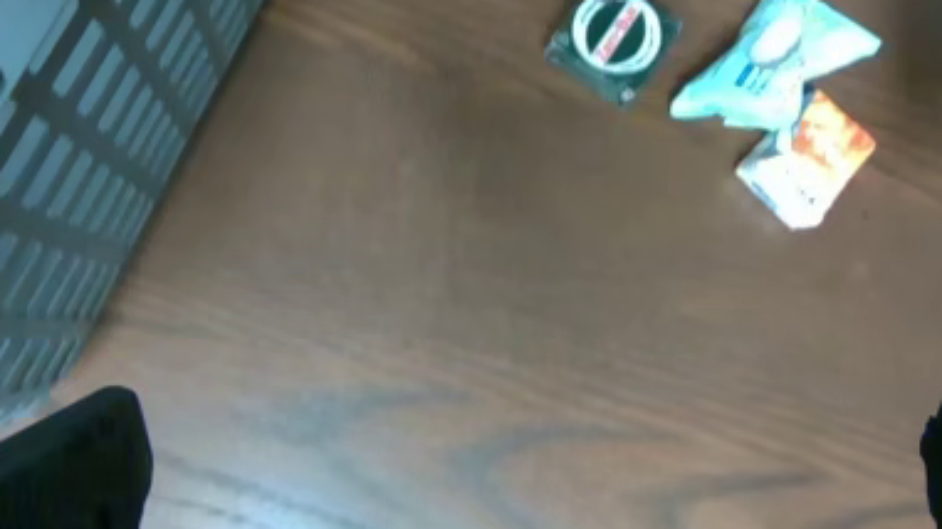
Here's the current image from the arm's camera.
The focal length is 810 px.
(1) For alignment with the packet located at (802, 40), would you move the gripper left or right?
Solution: Right.
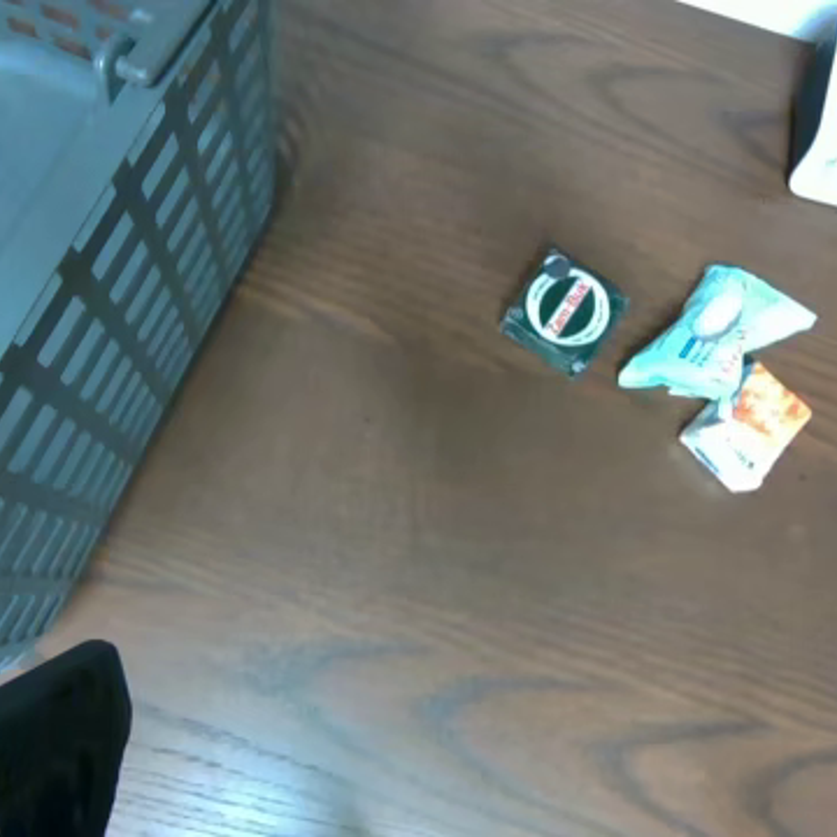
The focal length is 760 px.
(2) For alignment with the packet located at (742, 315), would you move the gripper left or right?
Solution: Right.
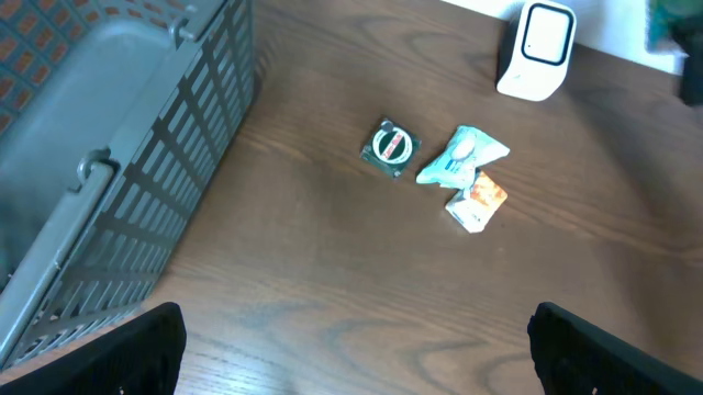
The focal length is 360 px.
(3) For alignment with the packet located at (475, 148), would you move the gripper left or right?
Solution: Right.
